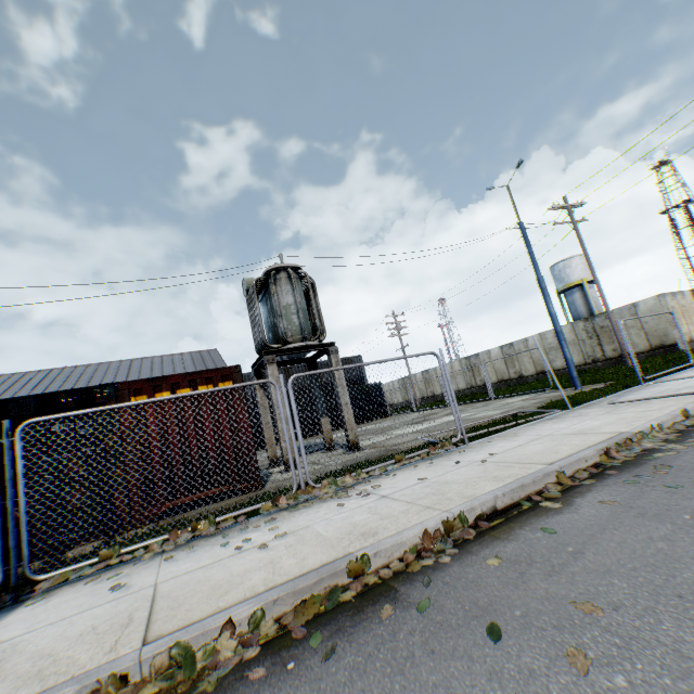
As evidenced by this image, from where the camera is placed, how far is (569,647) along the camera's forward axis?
191cm

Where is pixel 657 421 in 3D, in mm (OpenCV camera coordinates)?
(5169, 1236, 5773)

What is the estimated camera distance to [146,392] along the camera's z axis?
25.0ft

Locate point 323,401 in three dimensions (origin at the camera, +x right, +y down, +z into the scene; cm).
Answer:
(-89, 209, 1325)

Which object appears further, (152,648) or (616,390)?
(616,390)

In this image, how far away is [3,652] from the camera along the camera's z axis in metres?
2.98

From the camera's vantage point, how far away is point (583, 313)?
39.6m

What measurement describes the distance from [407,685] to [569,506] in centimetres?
274

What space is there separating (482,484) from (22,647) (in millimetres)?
4884

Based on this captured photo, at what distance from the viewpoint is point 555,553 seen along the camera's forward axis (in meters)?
2.88

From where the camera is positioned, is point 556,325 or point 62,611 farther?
point 556,325

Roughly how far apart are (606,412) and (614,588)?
6598 millimetres

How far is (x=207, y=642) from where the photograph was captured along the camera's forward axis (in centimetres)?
260

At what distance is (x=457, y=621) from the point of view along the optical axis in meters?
2.33

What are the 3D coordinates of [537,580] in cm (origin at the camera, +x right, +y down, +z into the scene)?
(141, 173, 257)

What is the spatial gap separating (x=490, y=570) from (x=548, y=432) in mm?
5018

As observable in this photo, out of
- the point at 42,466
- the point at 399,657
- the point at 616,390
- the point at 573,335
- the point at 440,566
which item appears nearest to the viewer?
the point at 399,657

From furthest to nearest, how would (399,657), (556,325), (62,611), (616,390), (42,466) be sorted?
(556,325), (616,390), (42,466), (62,611), (399,657)

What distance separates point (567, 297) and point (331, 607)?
46.9m

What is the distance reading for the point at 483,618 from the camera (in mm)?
2301

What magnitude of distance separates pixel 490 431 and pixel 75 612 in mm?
8533

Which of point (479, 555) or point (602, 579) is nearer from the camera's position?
point (602, 579)

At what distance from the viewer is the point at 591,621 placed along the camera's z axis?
2.05 meters
